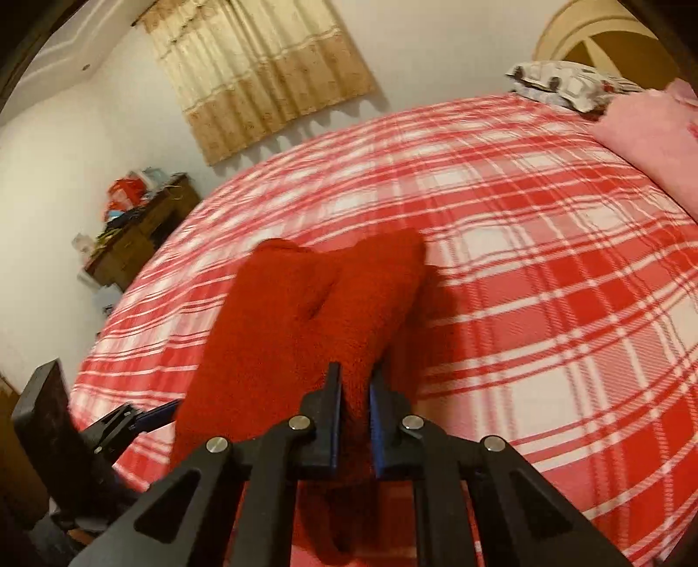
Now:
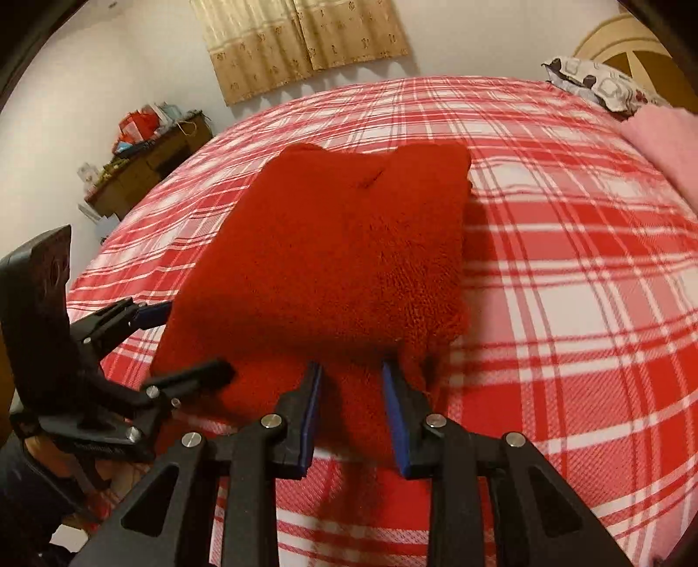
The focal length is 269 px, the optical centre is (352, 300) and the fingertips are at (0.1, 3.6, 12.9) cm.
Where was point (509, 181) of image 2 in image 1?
[480, 249]
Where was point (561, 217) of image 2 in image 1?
[536, 285]
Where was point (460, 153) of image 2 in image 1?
[412, 242]
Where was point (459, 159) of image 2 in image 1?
[410, 251]
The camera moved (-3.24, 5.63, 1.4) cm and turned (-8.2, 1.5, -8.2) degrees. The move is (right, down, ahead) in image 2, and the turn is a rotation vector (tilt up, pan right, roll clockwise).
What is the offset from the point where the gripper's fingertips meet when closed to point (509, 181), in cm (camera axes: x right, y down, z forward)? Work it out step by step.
In image 1: (480, 249)
Lens distortion: too large to triangulate
Depth ≈ 22.2 cm
Right of the camera ≈ 16.2 cm
Down from the camera ≈ -12.3 cm
Offset = (right, down, depth) − fingertips = (16.2, -12.3, 22.2) − (0.1, 3.6, 12.9) = (16.1, -15.9, 9.3) cm
Between the fingers? no
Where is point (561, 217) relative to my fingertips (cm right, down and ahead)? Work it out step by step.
In image 1: (536, 285)
Lens distortion: too large to triangulate
Depth ≈ 17.7 cm
Right of the camera ≈ 18.7 cm
Down from the camera ≈ -7.4 cm
Offset = (right, down, depth) − fingertips = (18.7, -7.4, 17.7) − (0.1, 3.6, 12.9) = (18.6, -11.0, 4.8) cm
Between the fingers? no
